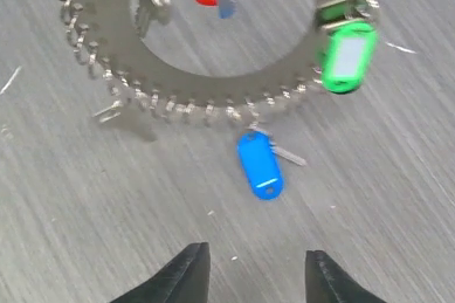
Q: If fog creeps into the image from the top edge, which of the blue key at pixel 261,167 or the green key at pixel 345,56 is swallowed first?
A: the green key
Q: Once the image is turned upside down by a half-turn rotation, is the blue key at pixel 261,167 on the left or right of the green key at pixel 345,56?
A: right
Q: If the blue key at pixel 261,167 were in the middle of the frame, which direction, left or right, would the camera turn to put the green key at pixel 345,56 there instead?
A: right
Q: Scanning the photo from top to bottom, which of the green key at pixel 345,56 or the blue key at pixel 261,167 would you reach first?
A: the green key
